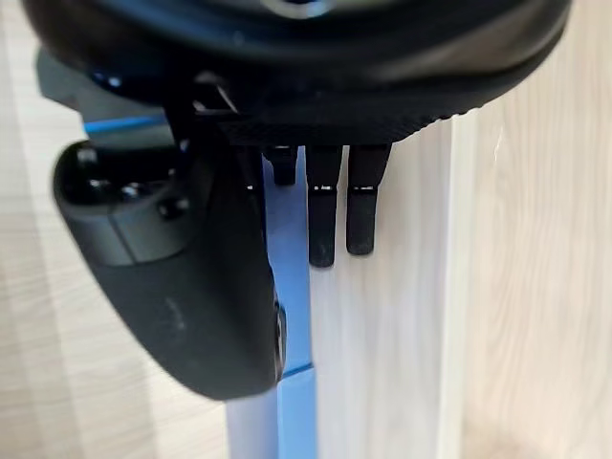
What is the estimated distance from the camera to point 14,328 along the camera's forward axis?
1.035 ft

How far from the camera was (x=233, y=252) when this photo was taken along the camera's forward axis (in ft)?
0.218

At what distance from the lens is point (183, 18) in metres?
0.041

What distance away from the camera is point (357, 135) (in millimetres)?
74

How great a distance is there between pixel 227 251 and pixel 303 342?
5.65 inches

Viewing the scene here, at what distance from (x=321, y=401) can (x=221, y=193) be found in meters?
0.185

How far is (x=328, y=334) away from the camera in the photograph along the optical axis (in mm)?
184

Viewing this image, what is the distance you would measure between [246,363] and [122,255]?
47 millimetres

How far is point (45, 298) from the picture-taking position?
1.085 feet

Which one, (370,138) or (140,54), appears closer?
(140,54)

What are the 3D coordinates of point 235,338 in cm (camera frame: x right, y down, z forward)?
(-2.0, 2.7, 7.5)

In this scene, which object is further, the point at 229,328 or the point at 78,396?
the point at 78,396

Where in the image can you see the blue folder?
[298, 325]

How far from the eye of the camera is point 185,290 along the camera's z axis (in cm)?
6.1

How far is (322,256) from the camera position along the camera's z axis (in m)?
0.158

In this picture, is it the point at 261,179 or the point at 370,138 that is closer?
the point at 370,138

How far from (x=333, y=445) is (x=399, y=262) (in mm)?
139

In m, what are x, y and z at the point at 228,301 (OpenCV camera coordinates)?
(-0.020, 0.016, 0.069)
